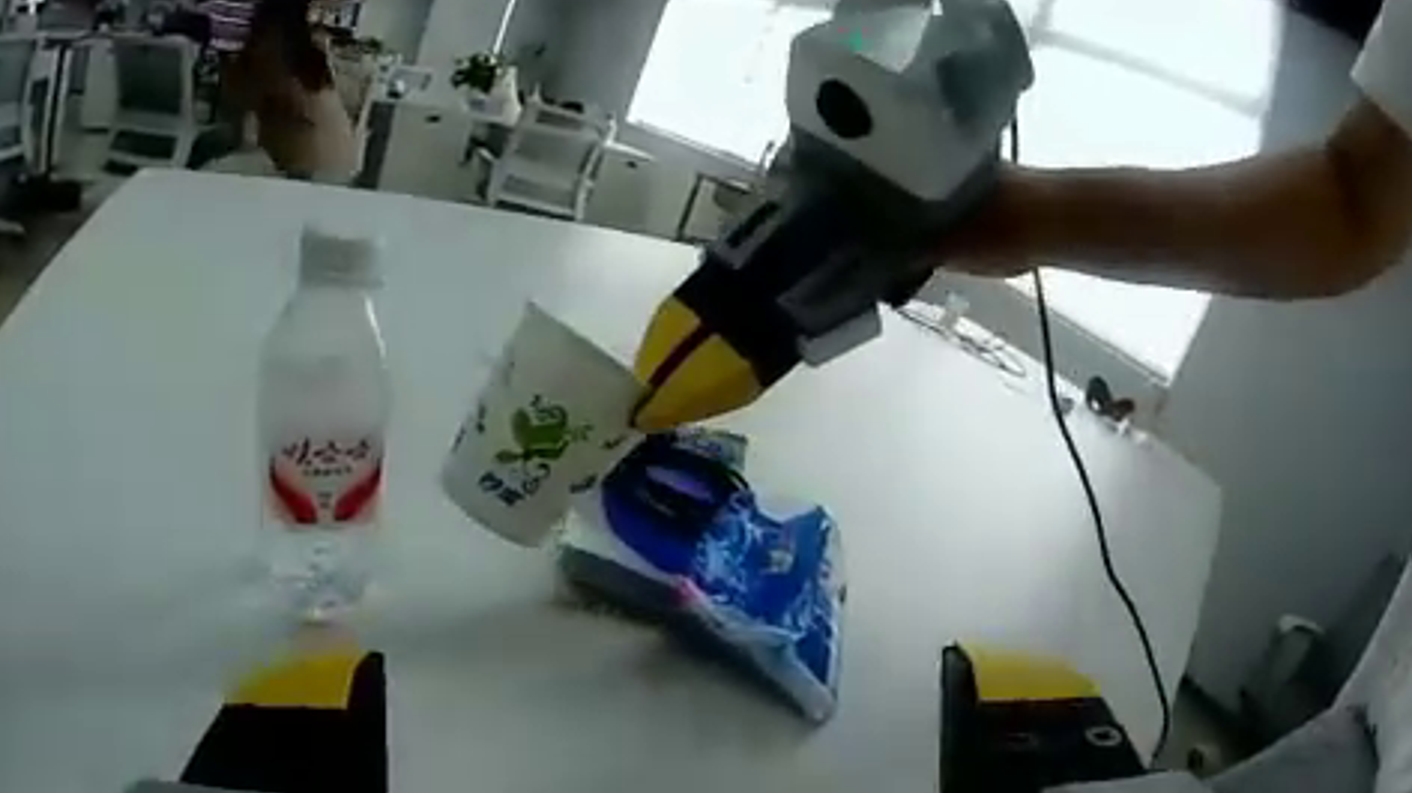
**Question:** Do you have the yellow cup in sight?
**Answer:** No.

**Question:** Point to the blue plastic packet.
**Answer:** (728, 558)

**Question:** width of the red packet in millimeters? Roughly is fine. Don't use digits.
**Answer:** Not in frame.

**Question:** Find the white paper cup and give the pixel.
**Answer:** (522, 438)

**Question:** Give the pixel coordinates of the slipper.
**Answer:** No slipper in view.

